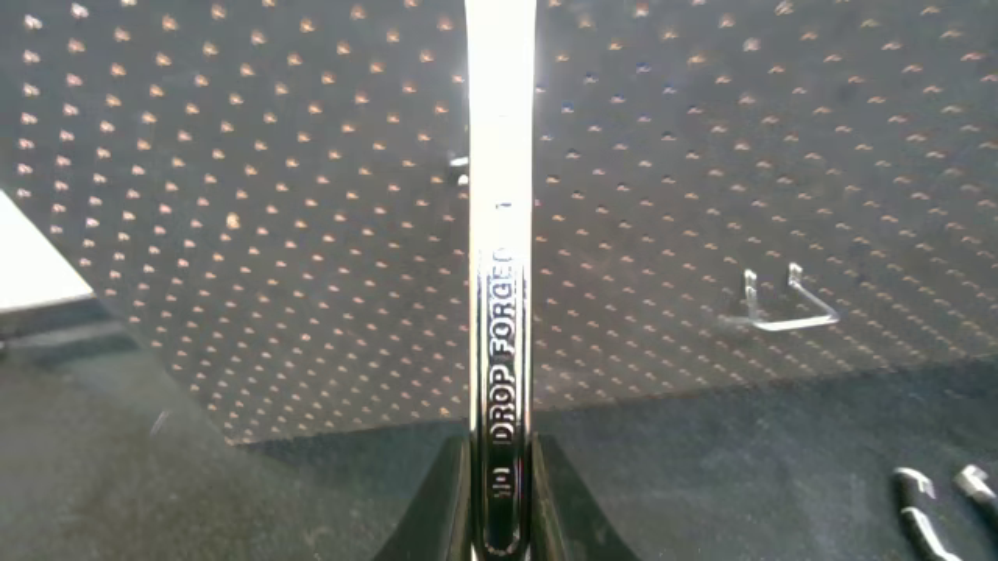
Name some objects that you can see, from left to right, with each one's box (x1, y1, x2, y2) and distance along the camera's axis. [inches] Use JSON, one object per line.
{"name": "metal pegboard hook", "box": [449, 156, 469, 187], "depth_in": 11.0}
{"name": "metal pegboard hook", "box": [720, 262, 841, 332], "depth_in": 13.6}
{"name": "black and silver tool", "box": [894, 468, 961, 561], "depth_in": 12.7}

